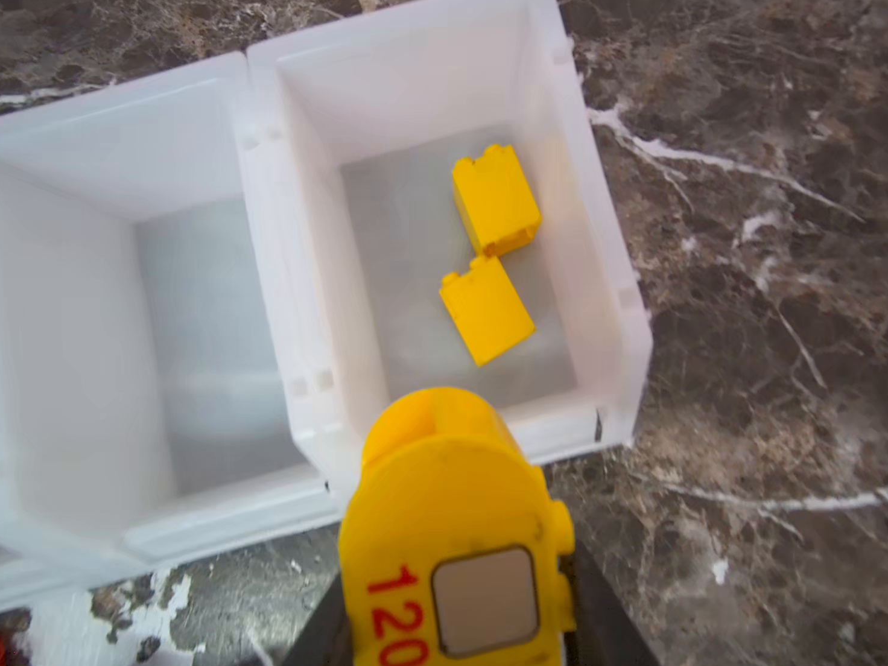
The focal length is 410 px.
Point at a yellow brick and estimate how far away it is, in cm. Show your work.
Location: (481, 299)
Endpoints: (466, 273), (508, 349)
Size in the image = √((508 - 466)² + (349 - 273)²) = 87 px
True size ≈ 4.0 cm
Depth = focal length · true size / size in the image = 410 · 4.0 / 87 = 18.9 cm
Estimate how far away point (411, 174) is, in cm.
22.9
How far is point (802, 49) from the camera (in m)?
0.235
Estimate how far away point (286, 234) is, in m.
0.150
